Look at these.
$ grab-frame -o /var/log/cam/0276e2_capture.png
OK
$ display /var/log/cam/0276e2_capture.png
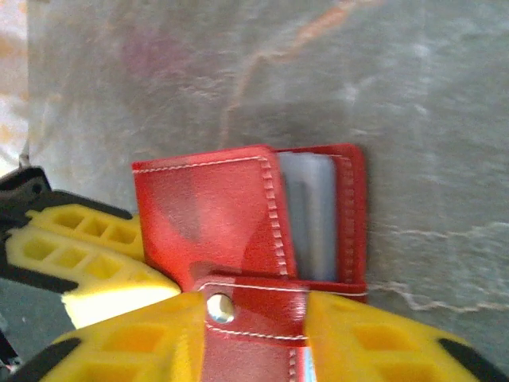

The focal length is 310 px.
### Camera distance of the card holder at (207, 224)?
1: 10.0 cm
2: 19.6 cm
1

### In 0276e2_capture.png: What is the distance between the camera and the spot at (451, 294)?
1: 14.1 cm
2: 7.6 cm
2

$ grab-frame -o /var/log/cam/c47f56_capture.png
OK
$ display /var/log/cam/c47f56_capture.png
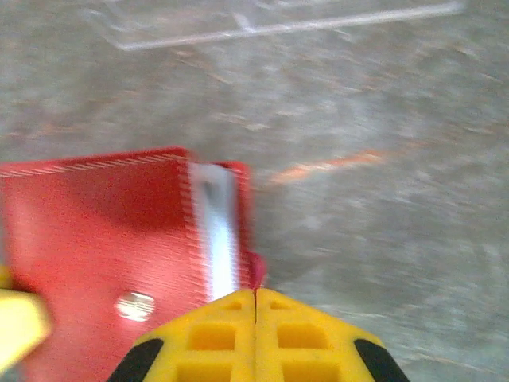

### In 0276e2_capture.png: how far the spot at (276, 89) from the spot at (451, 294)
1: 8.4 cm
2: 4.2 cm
1

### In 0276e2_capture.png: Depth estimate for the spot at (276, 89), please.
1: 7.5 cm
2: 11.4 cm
2

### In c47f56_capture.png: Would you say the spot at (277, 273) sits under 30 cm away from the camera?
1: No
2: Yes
2

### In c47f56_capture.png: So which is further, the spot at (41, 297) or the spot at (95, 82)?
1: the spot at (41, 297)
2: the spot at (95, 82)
2

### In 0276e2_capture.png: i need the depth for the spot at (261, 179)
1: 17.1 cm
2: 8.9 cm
2

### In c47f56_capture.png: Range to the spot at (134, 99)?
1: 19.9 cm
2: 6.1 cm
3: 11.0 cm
1

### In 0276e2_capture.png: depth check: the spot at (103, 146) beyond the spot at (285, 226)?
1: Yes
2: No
1

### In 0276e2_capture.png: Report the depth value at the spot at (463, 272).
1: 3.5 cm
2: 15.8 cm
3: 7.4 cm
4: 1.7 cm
3

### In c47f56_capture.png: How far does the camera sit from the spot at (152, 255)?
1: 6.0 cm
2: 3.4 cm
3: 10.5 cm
3

